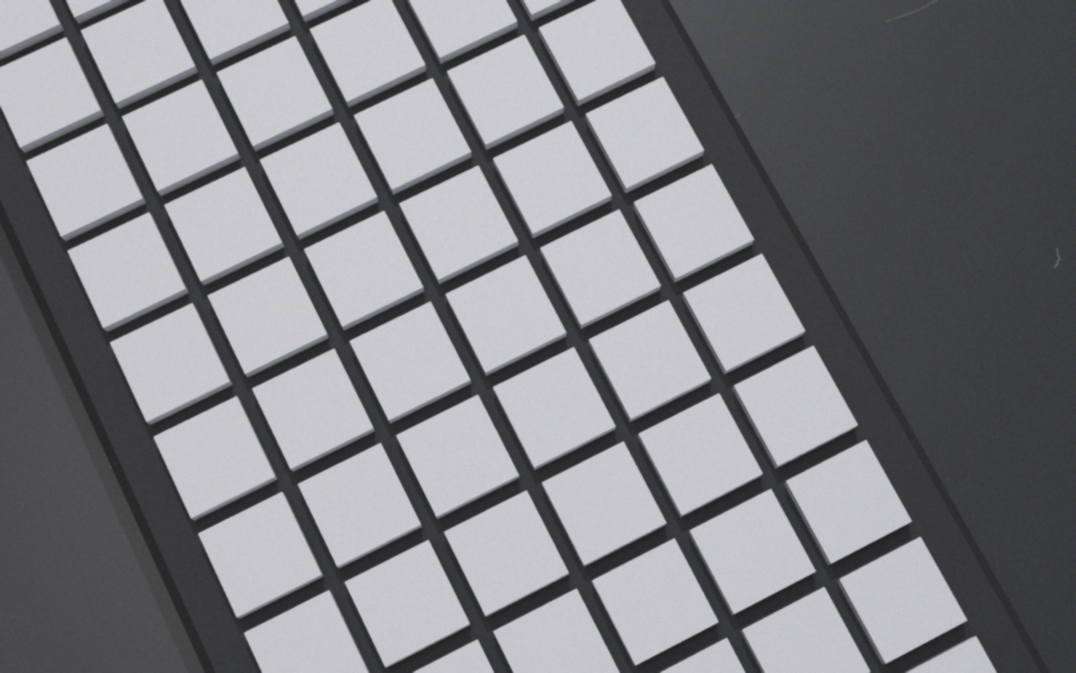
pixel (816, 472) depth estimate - 29.7 cm
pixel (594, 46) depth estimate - 31.5 cm
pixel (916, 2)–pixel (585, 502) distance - 12.2 cm
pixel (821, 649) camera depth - 29.0 cm
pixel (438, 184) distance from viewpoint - 31.2 cm
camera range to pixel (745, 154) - 31.4 cm
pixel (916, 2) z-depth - 33.6 cm
